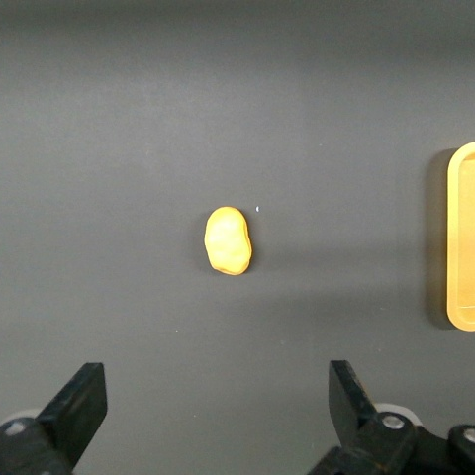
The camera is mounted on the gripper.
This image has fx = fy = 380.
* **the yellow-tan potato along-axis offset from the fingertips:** 353 mm.
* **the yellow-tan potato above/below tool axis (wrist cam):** Up: 32 mm.
